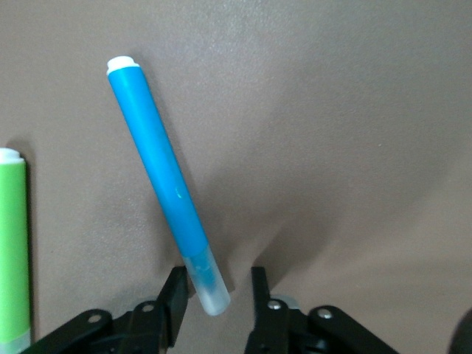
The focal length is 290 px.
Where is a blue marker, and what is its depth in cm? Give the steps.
Position in the image: (164, 188)
Opposite edges: (118, 57), (223, 311)
Size in pixels = sqrt((223 - 118)^2 + (311 - 57)^2) = 275 px
True size: about 13.0 cm
Distance from the camera = focal length * true size / size in pixels = 290 * 13.0 / 275 = 13.7 cm
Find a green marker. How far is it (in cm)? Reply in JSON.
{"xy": [13, 244], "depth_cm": 13.8}
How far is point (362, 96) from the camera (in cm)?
14.2
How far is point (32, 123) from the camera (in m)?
0.14
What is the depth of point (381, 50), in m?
0.14
